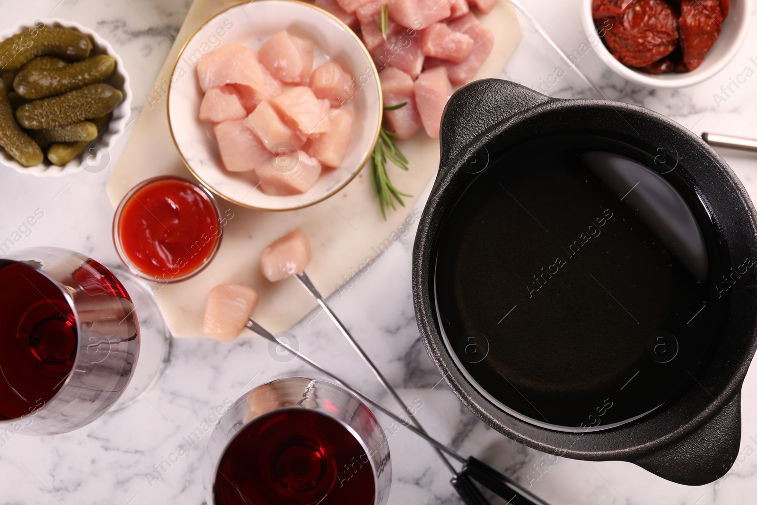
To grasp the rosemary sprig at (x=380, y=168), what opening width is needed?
0.022 m
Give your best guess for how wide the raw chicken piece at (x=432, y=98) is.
0.020 m
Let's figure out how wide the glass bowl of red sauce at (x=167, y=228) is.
0.066 m
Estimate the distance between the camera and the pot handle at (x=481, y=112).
0.352 m
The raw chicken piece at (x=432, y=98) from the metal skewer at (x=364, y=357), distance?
0.161 m
